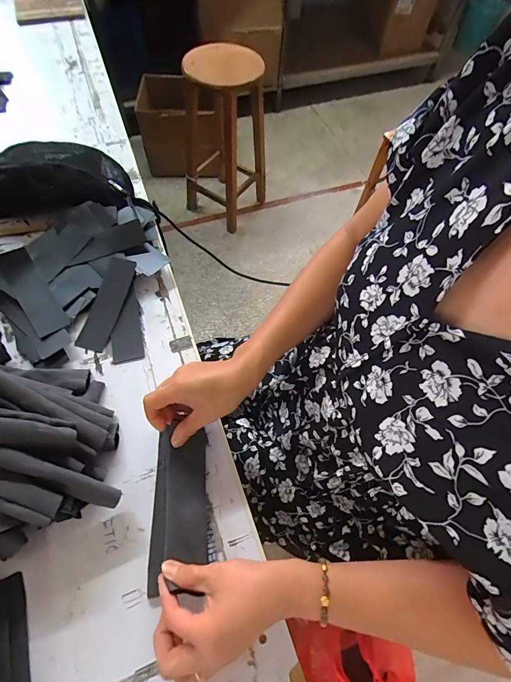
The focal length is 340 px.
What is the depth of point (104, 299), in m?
0.52
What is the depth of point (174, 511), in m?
0.38
